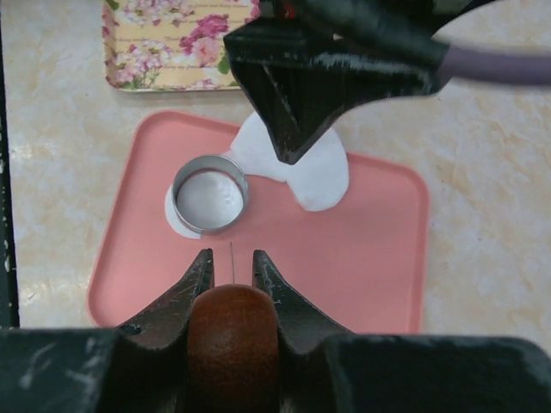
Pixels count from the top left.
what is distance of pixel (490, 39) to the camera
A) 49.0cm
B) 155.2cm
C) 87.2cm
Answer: A
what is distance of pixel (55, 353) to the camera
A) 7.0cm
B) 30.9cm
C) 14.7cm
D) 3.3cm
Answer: D
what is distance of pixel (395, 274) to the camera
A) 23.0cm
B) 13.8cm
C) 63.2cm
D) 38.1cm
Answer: D
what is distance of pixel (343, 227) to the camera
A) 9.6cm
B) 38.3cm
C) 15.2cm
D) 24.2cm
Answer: B
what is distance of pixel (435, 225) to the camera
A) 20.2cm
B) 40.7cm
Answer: B
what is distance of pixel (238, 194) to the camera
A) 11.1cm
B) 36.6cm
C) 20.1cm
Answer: B
